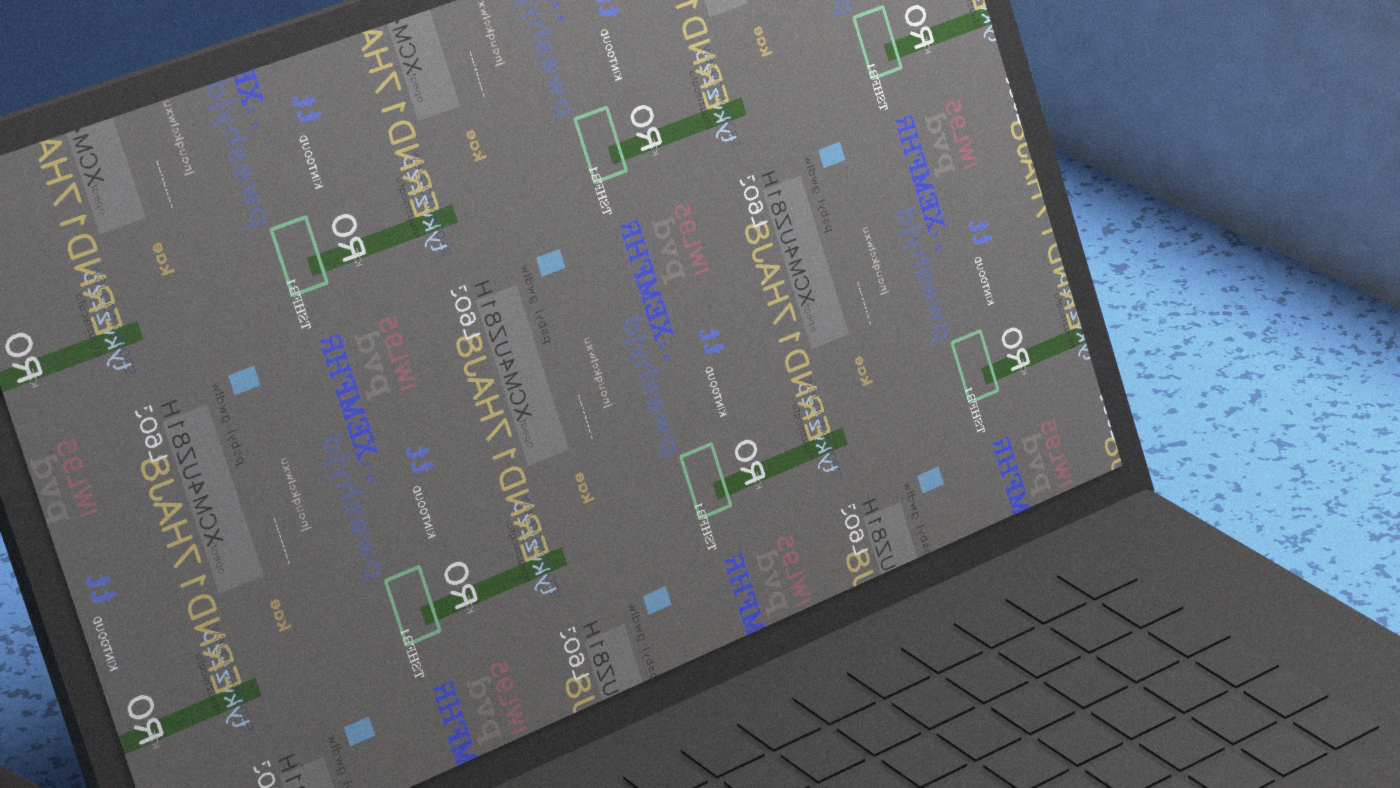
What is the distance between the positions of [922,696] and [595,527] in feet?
0.328

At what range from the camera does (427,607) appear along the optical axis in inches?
43.80

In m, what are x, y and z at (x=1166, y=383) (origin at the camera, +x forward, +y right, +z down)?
(1.316, 0.144, -0.003)

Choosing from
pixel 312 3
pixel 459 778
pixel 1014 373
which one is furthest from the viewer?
pixel 312 3

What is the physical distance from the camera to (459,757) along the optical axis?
1.116m

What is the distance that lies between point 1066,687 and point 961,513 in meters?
0.074

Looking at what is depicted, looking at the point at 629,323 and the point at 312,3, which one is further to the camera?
the point at 312,3

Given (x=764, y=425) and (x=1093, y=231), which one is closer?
(x=764, y=425)

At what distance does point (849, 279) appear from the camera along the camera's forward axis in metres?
1.186

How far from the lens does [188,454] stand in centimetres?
107.8

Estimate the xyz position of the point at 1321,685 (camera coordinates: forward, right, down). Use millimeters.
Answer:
(1149, 168, 79)

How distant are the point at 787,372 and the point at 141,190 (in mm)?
199

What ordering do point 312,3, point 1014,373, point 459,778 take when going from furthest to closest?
1. point 312,3
2. point 1014,373
3. point 459,778

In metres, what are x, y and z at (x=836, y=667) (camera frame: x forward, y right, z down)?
(1.165, 0.037, 0.075)

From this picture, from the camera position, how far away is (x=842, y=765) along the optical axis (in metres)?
1.123

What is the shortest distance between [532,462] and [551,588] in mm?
34

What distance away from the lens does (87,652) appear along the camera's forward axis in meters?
1.062

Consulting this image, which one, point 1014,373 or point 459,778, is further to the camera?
point 1014,373

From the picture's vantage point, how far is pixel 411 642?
3.640 ft

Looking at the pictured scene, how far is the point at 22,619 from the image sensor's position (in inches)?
48.12

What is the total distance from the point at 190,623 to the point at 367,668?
52 mm

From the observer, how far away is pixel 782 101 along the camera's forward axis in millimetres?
1176

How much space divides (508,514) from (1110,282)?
315mm
